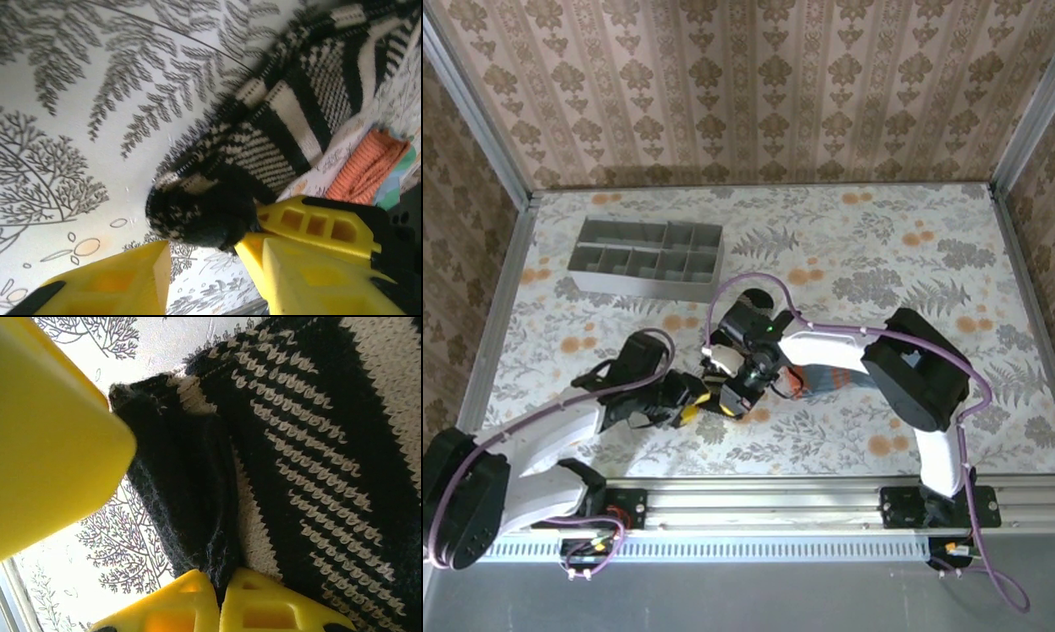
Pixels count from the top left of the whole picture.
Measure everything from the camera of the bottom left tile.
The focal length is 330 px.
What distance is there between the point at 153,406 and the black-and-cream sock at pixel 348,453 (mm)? My estimate is 46 mm.
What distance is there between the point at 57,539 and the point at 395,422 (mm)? My estimate is 138 mm.
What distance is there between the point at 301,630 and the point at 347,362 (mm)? My estimate is 54 mm.
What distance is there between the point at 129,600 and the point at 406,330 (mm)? My estimate is 124 mm.
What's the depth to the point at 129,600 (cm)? About 13.0 cm from the camera.
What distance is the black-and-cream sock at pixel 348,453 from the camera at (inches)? It's 2.8 in away.
